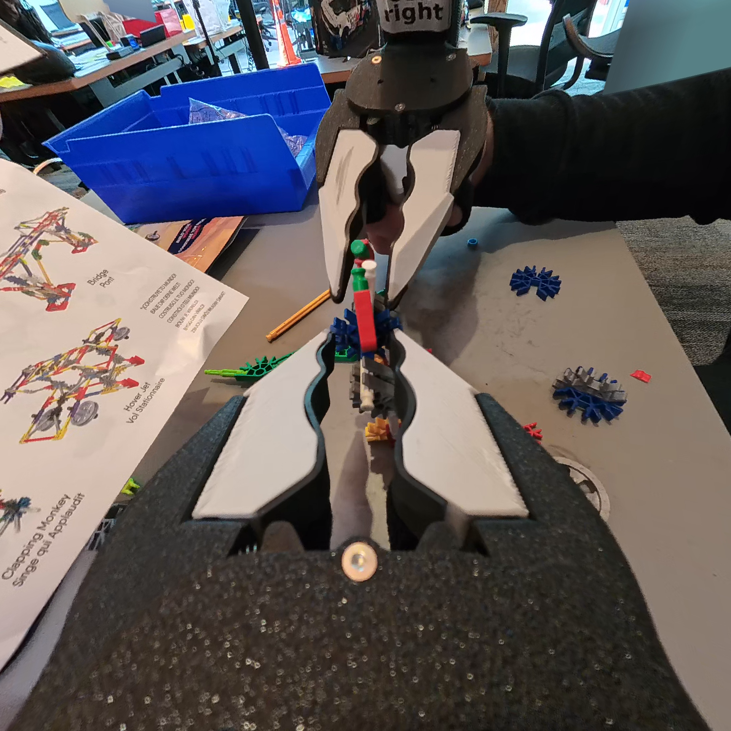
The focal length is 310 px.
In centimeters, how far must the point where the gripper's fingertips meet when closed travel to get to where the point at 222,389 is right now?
14.5

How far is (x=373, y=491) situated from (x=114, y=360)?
5.56 inches

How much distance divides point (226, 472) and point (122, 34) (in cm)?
296.6

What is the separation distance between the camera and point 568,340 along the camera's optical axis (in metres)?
0.22

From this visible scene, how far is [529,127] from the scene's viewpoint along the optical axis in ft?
0.81

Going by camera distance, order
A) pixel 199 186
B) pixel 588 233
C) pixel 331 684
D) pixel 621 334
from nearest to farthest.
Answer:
pixel 331 684, pixel 621 334, pixel 588 233, pixel 199 186

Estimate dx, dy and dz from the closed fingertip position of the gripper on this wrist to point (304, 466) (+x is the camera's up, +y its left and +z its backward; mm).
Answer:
(-39, 15, 80)

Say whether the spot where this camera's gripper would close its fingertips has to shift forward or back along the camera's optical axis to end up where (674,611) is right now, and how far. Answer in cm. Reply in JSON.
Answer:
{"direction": "back", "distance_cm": 1.8}

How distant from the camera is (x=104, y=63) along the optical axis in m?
1.60

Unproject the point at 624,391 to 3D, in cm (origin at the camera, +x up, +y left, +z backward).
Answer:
(-1.6, -15.3, -18.0)

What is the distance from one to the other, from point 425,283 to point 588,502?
0.24 m

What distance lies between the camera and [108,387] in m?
0.12

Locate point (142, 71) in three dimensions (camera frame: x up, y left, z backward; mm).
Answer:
(1774, 1347, -1850)

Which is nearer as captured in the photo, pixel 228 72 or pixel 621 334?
pixel 621 334

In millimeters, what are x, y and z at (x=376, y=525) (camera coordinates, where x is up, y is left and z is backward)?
(-88, -6, -168)

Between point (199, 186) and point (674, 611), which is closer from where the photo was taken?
point (674, 611)

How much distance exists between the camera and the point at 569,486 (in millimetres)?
68

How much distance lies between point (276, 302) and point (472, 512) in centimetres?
26.8

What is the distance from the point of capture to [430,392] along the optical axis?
95mm

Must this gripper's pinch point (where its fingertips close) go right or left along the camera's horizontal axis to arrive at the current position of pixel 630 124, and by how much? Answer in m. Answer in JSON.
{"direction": "right", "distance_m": 0.208}

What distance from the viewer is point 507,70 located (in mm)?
1461

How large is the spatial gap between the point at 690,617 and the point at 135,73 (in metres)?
2.91

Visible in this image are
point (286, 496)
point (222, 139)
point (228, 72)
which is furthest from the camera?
point (228, 72)

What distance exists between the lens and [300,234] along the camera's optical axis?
1.173ft

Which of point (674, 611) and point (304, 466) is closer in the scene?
point (304, 466)

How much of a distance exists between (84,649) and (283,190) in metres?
0.41

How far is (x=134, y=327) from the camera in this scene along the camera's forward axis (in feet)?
0.44
